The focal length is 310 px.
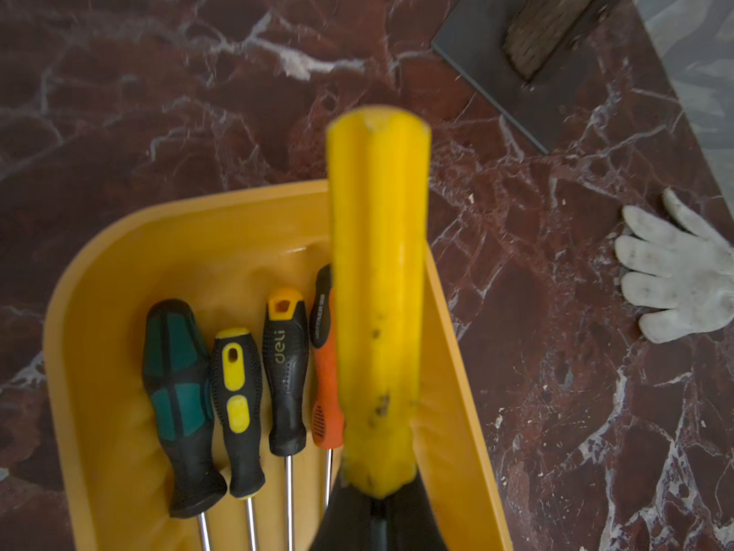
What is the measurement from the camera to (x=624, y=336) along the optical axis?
28.3 cm

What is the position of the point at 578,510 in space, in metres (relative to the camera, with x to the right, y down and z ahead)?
(0.171, 0.178, 0.243)

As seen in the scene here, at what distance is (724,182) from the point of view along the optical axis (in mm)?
402

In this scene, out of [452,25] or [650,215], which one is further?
[650,215]

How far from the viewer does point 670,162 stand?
0.339 m

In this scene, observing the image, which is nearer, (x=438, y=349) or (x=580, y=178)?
(x=438, y=349)

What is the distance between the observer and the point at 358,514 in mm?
64

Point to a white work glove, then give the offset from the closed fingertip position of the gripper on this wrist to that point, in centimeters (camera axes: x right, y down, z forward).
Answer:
[689,281], offset (33.3, -4.4, 21.3)

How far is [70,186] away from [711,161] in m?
0.691

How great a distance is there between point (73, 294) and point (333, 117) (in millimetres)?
184

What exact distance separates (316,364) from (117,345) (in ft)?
0.311

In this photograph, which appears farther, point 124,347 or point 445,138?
point 445,138

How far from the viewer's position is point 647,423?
27.5 centimetres

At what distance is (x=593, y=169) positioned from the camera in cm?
30.3

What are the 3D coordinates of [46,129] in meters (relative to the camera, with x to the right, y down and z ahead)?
(-0.183, -0.078, 0.184)

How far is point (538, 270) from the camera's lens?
266 millimetres

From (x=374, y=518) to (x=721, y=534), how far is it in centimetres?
43.6

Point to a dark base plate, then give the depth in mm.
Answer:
(502,71), 282 mm

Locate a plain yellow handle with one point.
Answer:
(379,295)

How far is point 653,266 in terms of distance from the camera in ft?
0.978
